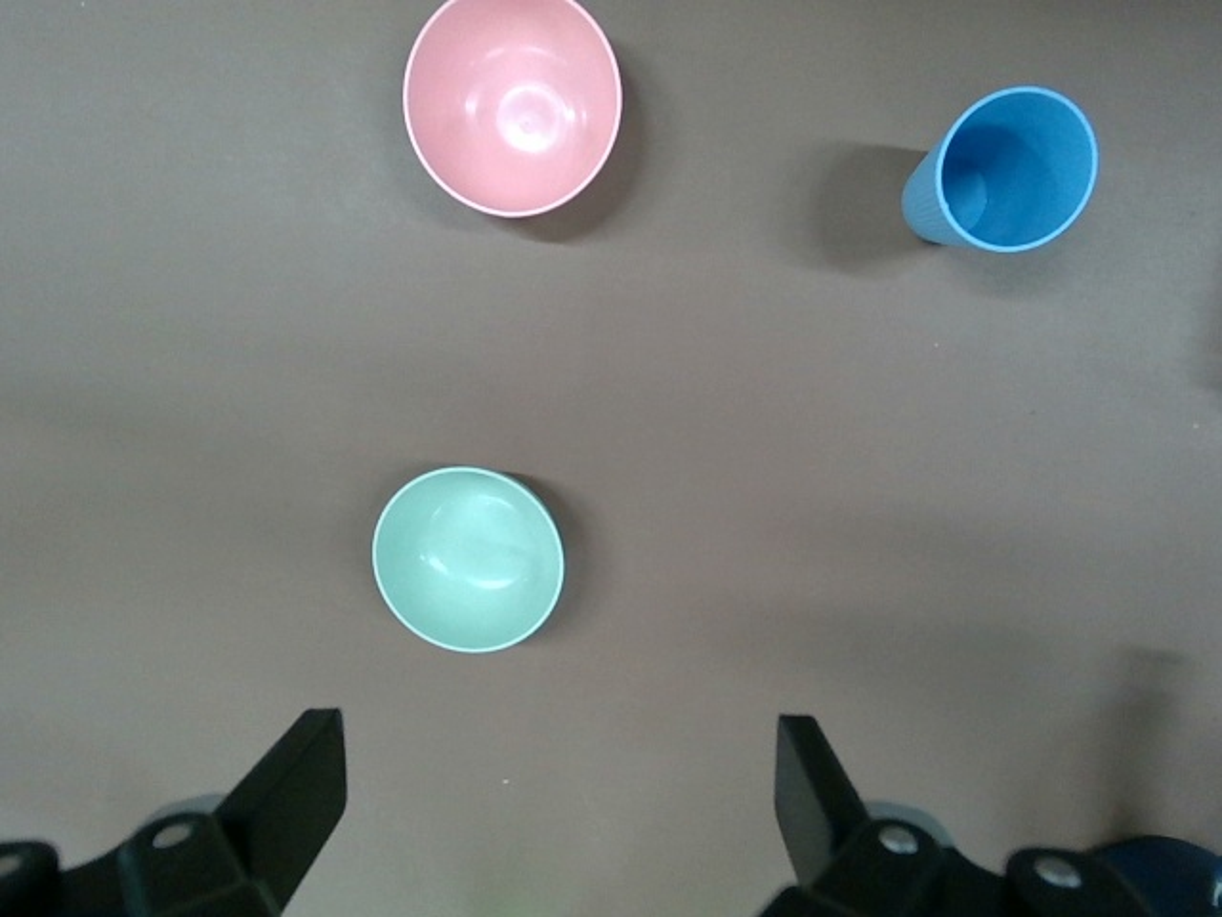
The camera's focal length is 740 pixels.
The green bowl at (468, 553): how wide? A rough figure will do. 5in
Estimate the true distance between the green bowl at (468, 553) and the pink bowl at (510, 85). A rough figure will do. 13in
